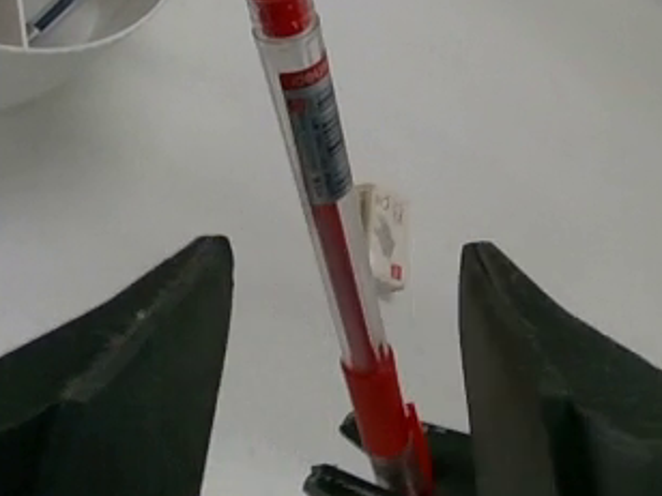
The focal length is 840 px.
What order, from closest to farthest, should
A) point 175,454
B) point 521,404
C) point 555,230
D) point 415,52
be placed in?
point 521,404, point 175,454, point 415,52, point 555,230

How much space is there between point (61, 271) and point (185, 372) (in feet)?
0.83

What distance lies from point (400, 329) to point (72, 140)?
0.688 feet

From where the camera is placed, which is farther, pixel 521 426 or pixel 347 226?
pixel 347 226

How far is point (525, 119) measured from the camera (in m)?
0.61

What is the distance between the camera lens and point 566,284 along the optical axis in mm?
601

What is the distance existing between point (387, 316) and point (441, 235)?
0.07 m

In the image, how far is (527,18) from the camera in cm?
64.9

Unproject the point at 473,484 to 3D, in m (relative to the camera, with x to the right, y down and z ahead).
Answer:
(0.032, 0.053, 0.193)

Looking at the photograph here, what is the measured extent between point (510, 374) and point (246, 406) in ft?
1.05

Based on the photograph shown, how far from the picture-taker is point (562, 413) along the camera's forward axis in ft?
0.24

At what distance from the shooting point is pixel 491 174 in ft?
1.87

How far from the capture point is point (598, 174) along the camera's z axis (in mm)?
667

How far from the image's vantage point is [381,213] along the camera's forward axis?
46.8 centimetres

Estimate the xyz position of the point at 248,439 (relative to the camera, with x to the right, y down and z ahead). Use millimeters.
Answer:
(-37, 87, 399)

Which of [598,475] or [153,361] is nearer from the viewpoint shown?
[598,475]

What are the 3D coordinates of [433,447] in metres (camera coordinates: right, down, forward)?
(0.023, 0.045, 0.196)

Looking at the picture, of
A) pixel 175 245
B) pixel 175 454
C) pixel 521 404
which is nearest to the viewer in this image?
pixel 521 404

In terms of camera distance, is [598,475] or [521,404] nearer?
[598,475]

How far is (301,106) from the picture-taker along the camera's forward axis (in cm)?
12.3

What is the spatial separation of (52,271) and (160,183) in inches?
2.65

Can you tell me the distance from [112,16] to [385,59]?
238 mm

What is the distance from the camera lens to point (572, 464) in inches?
2.58
